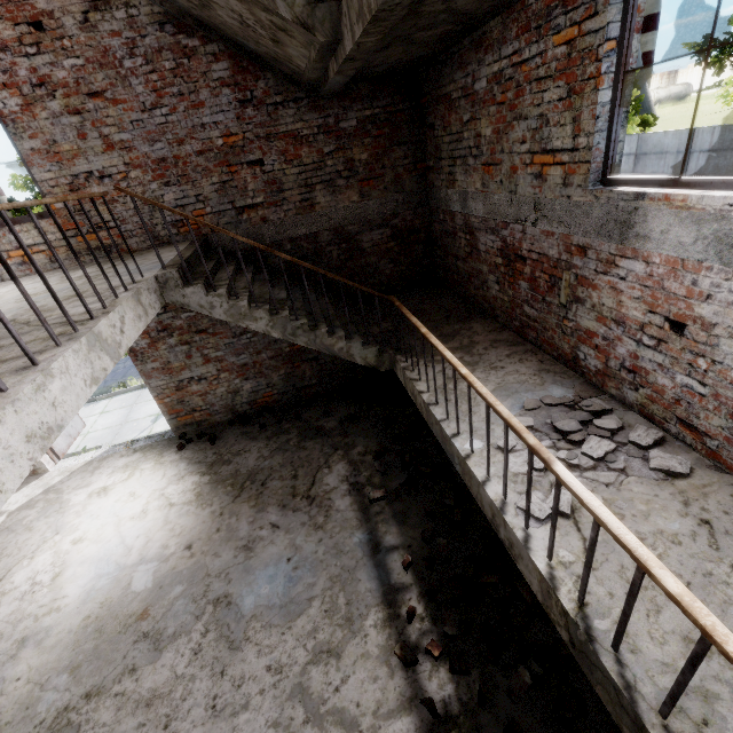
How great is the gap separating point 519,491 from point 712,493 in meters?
1.24

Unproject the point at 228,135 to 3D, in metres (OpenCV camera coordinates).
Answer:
(-2.03, -3.39, 5.39)

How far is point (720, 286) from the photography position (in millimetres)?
2330

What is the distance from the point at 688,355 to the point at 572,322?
1178mm

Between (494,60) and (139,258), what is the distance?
4.99 metres

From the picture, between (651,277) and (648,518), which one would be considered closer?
(648,518)

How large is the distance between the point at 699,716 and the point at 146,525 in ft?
20.5

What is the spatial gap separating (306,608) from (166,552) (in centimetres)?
230

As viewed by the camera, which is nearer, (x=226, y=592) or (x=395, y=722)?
(x=395, y=722)

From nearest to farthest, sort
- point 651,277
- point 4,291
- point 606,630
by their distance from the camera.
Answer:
point 606,630 → point 651,277 → point 4,291

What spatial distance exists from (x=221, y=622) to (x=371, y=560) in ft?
5.90

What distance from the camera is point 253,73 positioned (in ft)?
16.8

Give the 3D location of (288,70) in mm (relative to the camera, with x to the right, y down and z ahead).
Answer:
(-1061, -4004, 4957)

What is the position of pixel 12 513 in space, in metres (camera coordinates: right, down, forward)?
(-6.09, 2.53, 6.30)

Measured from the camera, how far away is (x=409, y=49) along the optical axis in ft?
13.7

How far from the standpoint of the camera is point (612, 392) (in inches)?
137

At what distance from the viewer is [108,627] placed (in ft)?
14.1

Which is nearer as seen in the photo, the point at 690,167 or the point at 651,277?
the point at 651,277

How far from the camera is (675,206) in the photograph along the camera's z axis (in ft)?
8.10

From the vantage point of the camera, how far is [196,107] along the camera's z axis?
5156 mm

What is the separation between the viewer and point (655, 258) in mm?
2699

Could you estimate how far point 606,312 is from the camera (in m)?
3.28

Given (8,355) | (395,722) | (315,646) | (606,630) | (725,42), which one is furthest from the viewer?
(725,42)
